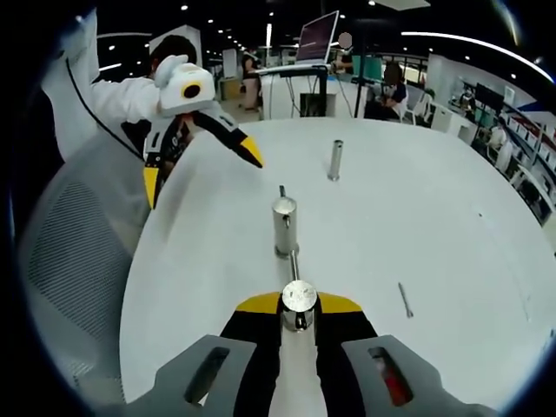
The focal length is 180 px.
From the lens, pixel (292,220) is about 146 millimeters away.
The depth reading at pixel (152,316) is 127 millimeters.
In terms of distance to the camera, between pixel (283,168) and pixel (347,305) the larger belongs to pixel (283,168).
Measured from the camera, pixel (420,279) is 153 millimeters away.
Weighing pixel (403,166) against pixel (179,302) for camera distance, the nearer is pixel (179,302).
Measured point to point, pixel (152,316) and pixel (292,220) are 175 millimeters apart.
